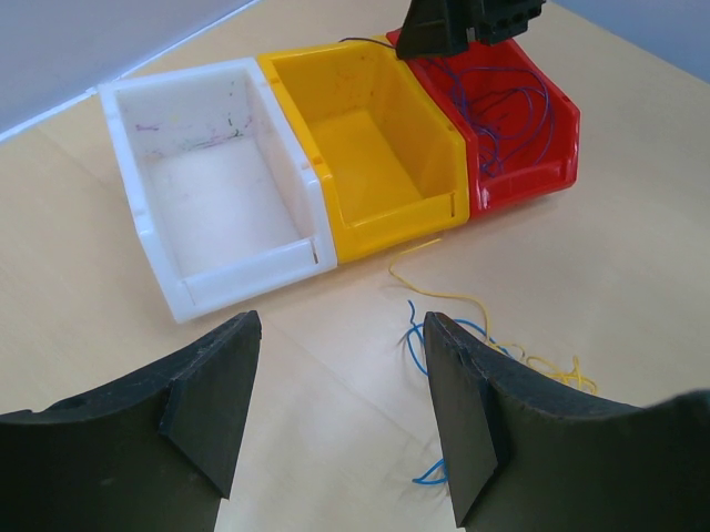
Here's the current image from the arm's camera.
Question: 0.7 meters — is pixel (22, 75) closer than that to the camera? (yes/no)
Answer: Yes

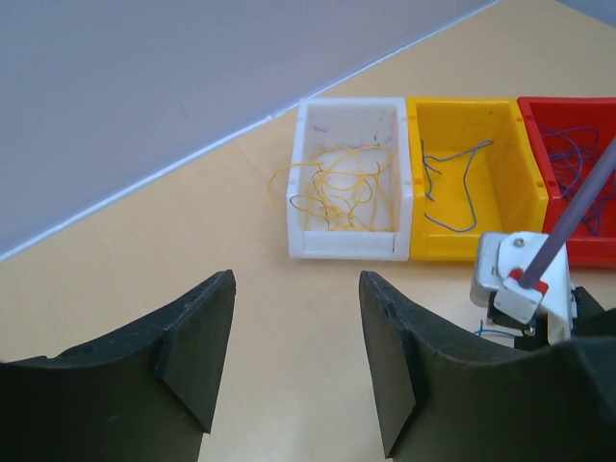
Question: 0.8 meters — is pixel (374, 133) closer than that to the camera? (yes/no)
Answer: Yes

